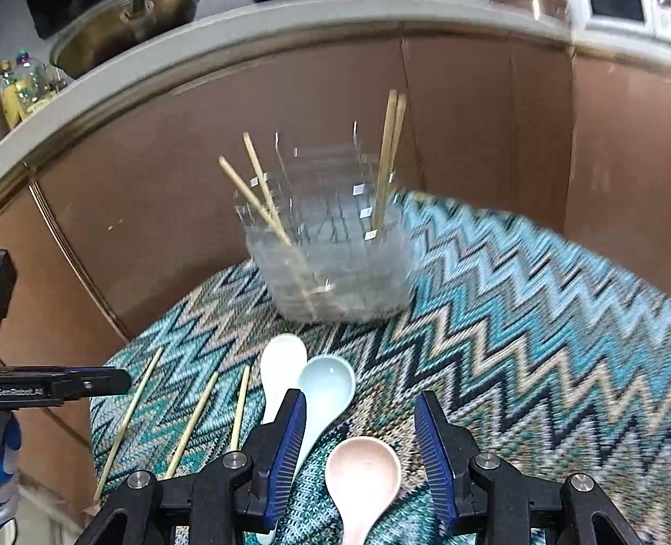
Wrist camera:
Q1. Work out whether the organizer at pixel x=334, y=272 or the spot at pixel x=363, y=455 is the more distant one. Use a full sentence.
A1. Between the organizer at pixel x=334, y=272 and the spot at pixel x=363, y=455, the object deeper in the scene is the organizer at pixel x=334, y=272.

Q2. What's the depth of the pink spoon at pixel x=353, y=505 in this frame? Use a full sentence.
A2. The pink spoon at pixel x=353, y=505 appears at a camera distance of 16.2 centimeters.

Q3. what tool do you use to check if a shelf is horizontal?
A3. a spirit level

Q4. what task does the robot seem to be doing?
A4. It seems to be sorting chopsticks and spoons into the clear holder.

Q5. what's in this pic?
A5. A robot gripper is over a zigzag-patterned cloth holding spoons, chopsticks and a clear utensil holder.

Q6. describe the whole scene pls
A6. A table covered in a teal, black and beige zigzag cloth has a clear holder with some chopsticks standing in it. Three pastel spoons and three loose sticks lie in front of it, near the black gripper fingers. Behind is a curved counter with brown panels, with a metal pan and some bottles on top.

